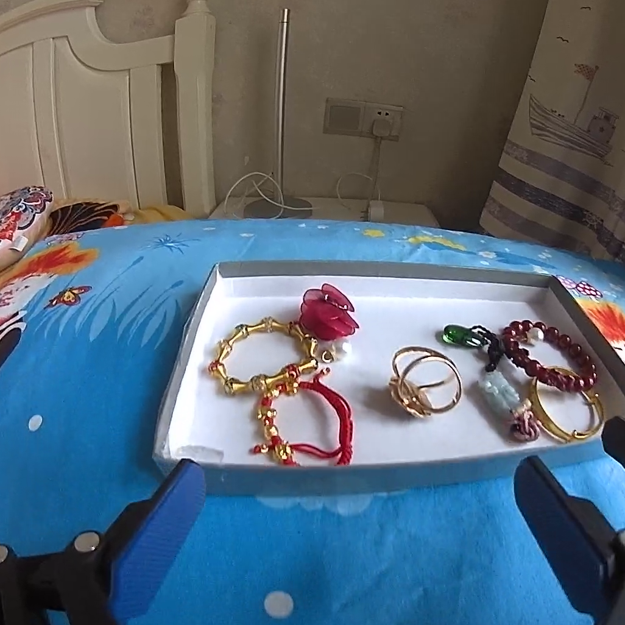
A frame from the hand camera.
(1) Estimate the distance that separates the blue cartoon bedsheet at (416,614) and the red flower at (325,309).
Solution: roughly 0.18m
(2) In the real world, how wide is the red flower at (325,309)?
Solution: roughly 0.04m
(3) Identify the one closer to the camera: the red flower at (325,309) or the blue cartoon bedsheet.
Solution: the blue cartoon bedsheet
